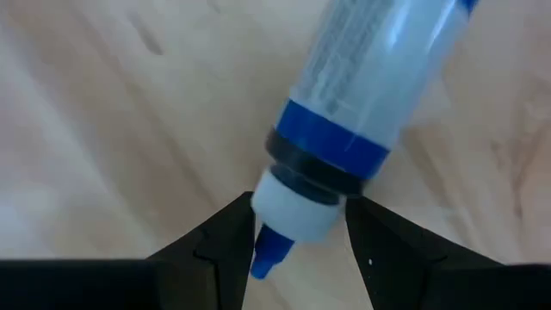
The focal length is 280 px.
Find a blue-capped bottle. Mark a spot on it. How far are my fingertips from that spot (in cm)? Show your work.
Where the fingertips would meet: pixel (303, 204), depth ≈ 10.9 cm
Blue-capped bottle: pixel (362, 95), depth ≈ 7.2 cm
Forward = object depth - fingertip depth = 7.2 - 10.9 = -3.7 cm
Right of the fingertips ≈ 1.1 cm
Down from the fingertips ≈ -3.4 cm
Straight-line distance = √(forward² + right² + down²) = √((-3.7)² + 1.1² + (-3.4)²) = 5.1 cm
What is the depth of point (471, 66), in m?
0.098
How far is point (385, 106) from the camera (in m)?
0.073
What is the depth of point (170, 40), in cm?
10.3
